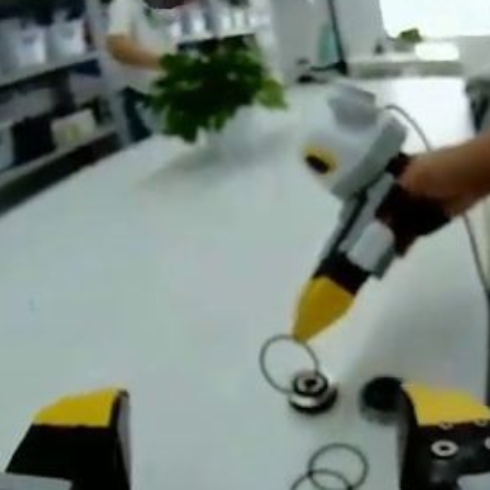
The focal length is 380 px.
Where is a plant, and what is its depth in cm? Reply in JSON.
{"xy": [208, 84], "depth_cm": 84.8}
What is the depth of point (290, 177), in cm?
77.5
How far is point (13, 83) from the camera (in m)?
1.869
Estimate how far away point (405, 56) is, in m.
3.246
